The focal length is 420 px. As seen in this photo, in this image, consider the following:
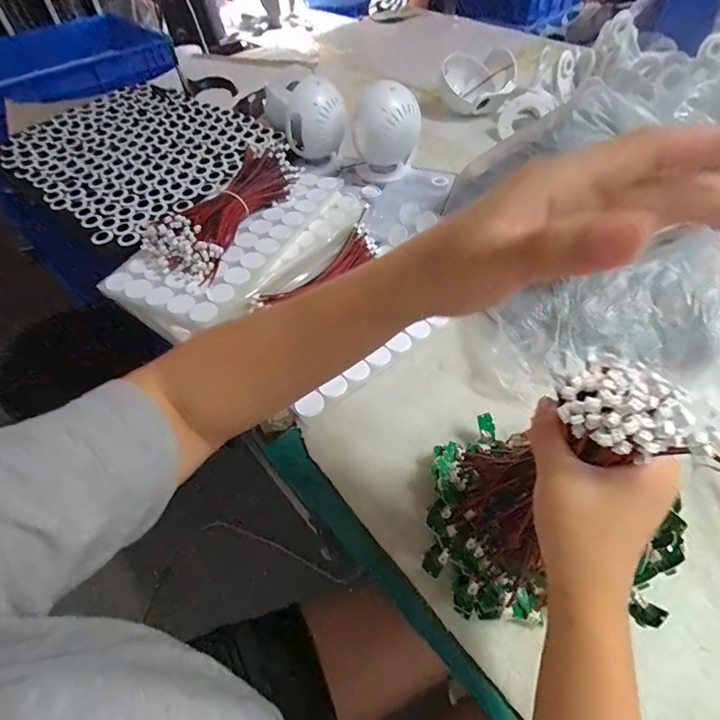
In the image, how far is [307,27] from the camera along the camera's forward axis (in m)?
1.241

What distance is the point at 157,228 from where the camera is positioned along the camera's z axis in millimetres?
479

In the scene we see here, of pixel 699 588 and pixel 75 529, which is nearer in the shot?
pixel 75 529

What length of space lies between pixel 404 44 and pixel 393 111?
704 mm

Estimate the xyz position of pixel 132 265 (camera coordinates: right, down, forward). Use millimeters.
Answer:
(-266, -111, 492)

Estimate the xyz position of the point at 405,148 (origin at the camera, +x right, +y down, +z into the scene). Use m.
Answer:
(0.072, -0.337, 0.671)

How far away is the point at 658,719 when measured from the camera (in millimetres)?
268

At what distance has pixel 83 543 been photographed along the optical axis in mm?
224

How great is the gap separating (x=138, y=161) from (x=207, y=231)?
299 millimetres

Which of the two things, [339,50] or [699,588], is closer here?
[699,588]

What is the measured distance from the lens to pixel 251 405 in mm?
275

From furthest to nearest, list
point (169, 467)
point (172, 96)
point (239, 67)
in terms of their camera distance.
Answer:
point (239, 67), point (172, 96), point (169, 467)

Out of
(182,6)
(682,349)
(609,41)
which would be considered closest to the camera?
(682,349)

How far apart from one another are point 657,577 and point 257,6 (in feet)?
5.880

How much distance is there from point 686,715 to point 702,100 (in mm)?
745

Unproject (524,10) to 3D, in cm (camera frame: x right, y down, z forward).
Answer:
(67.1, -142.6, 171.7)

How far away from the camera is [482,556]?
1.052ft

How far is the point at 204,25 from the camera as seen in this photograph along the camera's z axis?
132.5cm

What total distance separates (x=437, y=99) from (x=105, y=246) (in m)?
0.687

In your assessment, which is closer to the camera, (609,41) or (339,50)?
(609,41)

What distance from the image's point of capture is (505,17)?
68.61 inches

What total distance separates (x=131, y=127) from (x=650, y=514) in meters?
0.913

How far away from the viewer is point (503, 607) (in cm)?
29.9
